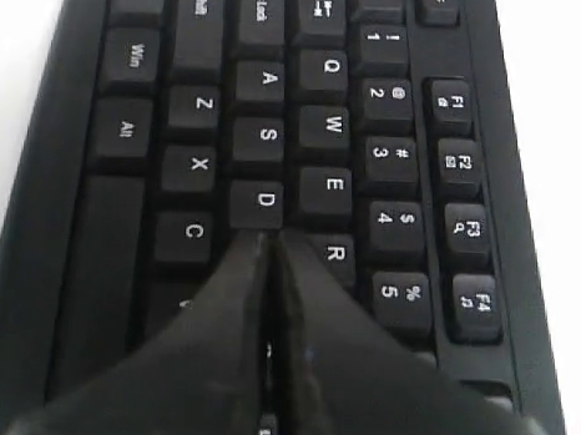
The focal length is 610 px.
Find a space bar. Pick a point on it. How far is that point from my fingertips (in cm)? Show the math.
Where the fingertips would meet: pixel (271, 307), depth ≈ 12.0 cm
Space bar: pixel (99, 278), depth ≈ 15.8 cm
Forward = object depth - fingertip depth = 15.8 - 12.0 = 3.8 cm
Right of the fingertips ≈ -4.3 cm
Down from the fingertips ≈ 0.3 cm
Straight-line distance = √(forward² + right² + down²) = √(3.8² + (-4.3)² + 0.3²) = 5.7 cm
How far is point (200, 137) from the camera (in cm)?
17.6
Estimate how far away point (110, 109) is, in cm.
17.7
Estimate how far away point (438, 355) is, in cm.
15.4
